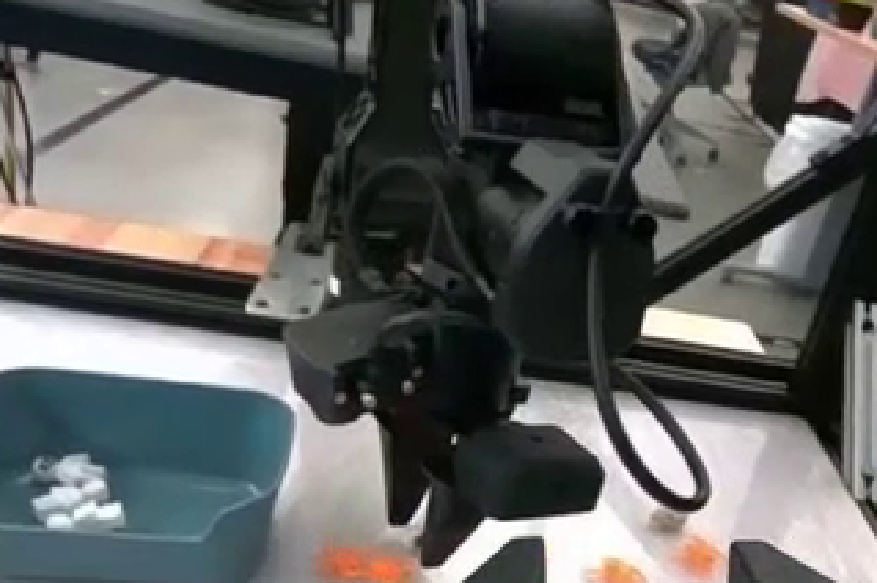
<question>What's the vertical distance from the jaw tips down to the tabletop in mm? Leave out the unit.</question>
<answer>251</answer>
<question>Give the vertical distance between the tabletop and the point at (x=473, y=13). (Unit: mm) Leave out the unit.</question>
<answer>267</answer>
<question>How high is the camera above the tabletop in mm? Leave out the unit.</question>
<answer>322</answer>
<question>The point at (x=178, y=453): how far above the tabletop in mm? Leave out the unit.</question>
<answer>18</answer>
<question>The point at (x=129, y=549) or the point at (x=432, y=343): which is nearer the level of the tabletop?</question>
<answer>point at (x=129, y=549)</answer>
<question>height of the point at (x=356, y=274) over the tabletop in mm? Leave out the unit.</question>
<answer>52</answer>
